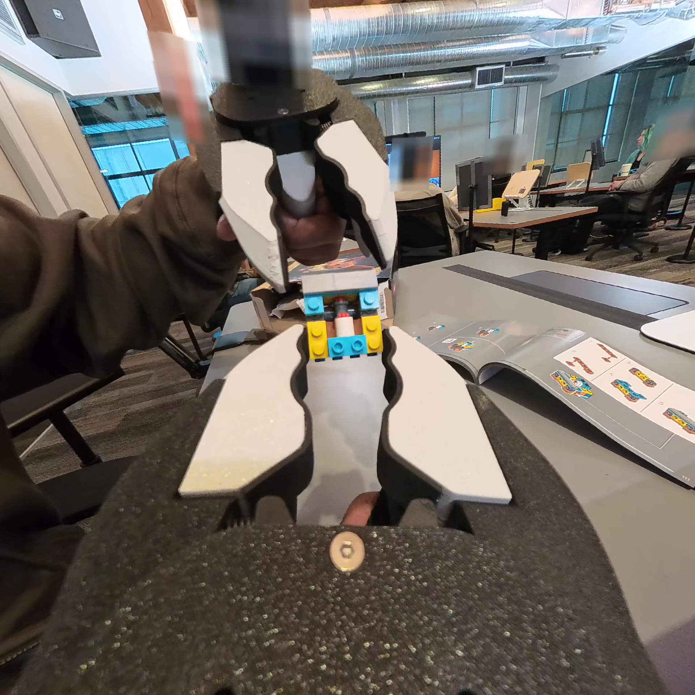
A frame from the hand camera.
> Camera distance of point (649, 3)?
The camera is 13.3 ft from point (649, 3).
> Camera distance of point (328, 8)?
The camera is 11.4 ft from point (328, 8).
> Camera distance of point (490, 199)?
The camera is 6.4 ft from point (490, 199).
> Camera distance of point (524, 309)?
The camera is 1.6 ft from point (524, 309).
> Camera distance of point (113, 451)?
The camera is 4.6 ft from point (113, 451).
